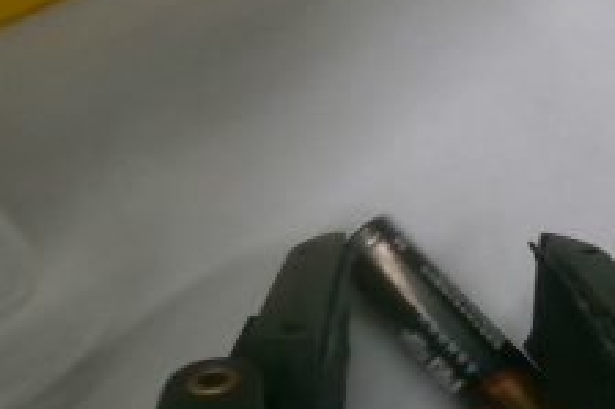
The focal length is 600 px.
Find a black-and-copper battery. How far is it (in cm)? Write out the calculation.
Pixel: (451, 336)
Endpoints: (427, 367), (481, 316)
Apparent size = √((481 − 427)² + (367 − 316)²) = 74 px
Physical size ≈ 1.2 cm
Distance from the camera = focal length × physical size ÷ apparent size = 600 × 1.2 ÷ 74 = 9.7 cm
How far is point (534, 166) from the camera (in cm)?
13.5
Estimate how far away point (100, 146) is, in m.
0.121
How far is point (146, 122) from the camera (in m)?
0.125
